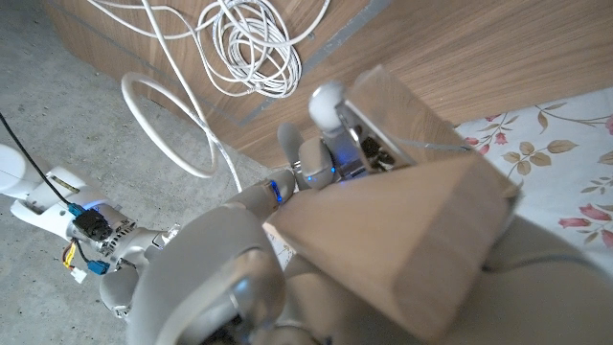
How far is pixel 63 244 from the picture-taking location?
601mm

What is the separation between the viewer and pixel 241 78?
461mm

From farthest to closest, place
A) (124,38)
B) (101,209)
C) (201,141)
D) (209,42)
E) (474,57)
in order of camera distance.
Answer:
(201,141)
(124,38)
(209,42)
(101,209)
(474,57)

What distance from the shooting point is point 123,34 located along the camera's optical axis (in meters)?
0.481

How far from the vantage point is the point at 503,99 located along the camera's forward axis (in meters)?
0.338

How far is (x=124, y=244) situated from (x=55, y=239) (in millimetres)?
503

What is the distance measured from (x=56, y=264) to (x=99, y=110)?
42.3 centimetres

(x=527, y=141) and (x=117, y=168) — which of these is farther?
(x=117, y=168)

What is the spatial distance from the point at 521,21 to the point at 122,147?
952mm

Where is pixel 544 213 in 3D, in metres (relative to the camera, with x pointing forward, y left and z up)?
(0.282, -0.321, -0.043)

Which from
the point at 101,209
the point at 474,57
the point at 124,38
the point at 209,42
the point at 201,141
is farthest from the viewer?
the point at 201,141

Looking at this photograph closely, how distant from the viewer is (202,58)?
45.8 cm

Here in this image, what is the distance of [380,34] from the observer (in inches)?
12.16

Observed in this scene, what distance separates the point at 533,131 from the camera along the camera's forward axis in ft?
1.063

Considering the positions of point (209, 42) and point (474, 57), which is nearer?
point (474, 57)

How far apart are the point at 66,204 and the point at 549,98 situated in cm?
72.3

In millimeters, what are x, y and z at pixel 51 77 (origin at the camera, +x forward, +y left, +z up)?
(611, 717, 265)

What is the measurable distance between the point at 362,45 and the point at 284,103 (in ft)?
0.768

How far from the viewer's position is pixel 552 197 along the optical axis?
11.09 inches

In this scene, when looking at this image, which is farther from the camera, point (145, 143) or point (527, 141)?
point (145, 143)

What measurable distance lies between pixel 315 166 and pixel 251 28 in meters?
0.341

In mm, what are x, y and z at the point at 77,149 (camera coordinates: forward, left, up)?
(631, 665, 79)

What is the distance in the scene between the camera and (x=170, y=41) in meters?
0.457
